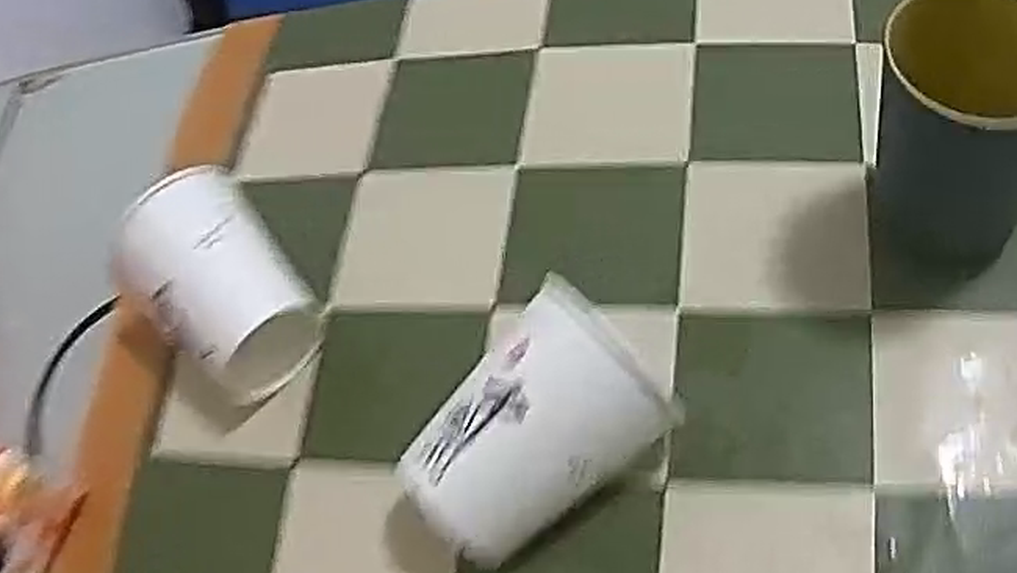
For horizontal centring in the image, the smaller white cup seen at (213, 288) has to move to the right.
direction to move the smaller white cup seen at (213, 288) to reach the printed white cup seen at (534, 437), left or right: right
For the printed white cup seen at (534, 437) versus the smaller white cup seen at (213, 288) in the camera frame, the vertical direction is down.
The smaller white cup seen at (213, 288) is offset from the dark green cup seen at (972, 124), in the camera's directions, by 28.4 cm left, 4.9 cm down and 7.0 cm forward.
